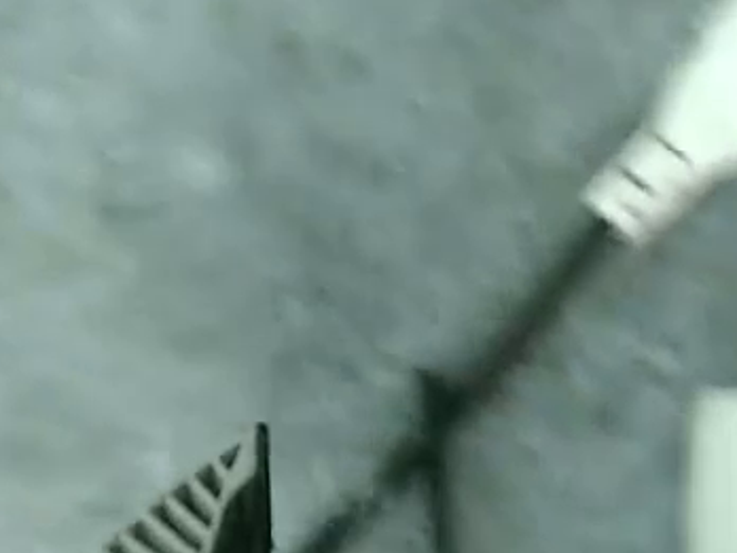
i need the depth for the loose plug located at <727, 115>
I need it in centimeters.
14.3 cm.
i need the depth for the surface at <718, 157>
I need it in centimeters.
14.3 cm.
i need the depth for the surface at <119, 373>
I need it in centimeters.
14.3 cm.
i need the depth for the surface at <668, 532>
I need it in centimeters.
15.4 cm.
